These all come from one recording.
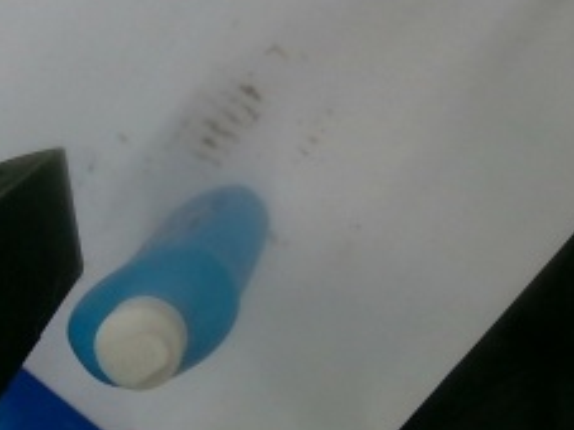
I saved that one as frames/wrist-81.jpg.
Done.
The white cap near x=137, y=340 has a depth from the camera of 19.4 centimeters.
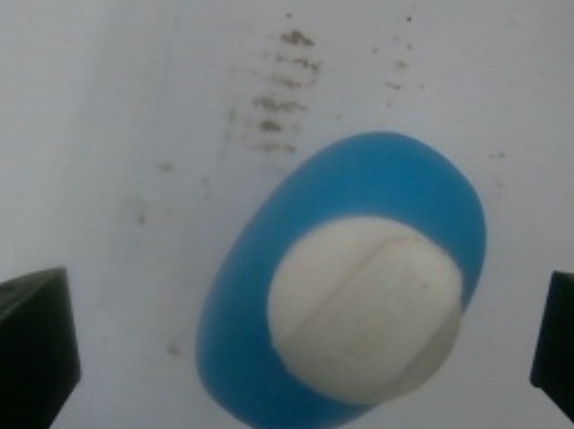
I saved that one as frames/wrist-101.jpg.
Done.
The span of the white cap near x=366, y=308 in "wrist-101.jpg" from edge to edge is 3.1 centimeters.
